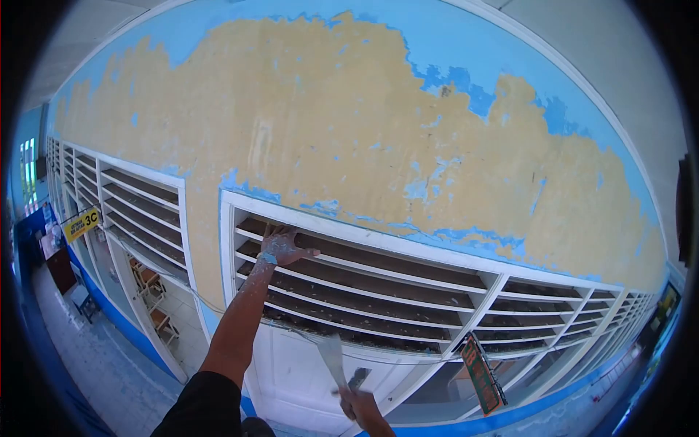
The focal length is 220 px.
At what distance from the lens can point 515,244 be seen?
510 millimetres

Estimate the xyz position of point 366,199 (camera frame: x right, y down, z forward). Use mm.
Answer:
(31, -28, 507)

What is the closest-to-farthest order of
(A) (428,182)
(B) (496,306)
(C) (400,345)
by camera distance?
(A) (428,182) < (B) (496,306) < (C) (400,345)

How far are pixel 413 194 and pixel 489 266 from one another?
326 mm

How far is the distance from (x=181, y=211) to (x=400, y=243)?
0.69 meters

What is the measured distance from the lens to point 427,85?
0.41m

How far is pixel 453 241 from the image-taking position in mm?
518

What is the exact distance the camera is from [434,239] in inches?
20.53

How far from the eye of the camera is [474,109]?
1.353 ft

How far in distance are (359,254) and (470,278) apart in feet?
1.22

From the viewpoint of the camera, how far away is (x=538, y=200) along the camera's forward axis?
46.1cm

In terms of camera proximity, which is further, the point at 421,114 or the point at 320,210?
the point at 320,210

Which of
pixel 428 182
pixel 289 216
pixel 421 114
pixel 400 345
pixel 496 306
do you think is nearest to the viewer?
pixel 421 114

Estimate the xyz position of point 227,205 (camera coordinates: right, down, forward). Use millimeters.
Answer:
(-347, -16, 555)

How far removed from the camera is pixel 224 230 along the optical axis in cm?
58.2

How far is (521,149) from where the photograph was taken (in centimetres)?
42.3

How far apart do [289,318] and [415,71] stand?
85.7cm

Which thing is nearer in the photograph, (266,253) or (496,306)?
(266,253)

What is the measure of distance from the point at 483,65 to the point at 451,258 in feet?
1.64

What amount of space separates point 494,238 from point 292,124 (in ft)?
1.90

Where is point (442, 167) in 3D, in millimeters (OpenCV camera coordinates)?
(201, -100, 465)

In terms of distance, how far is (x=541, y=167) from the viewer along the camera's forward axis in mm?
429

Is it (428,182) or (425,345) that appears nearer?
(428,182)
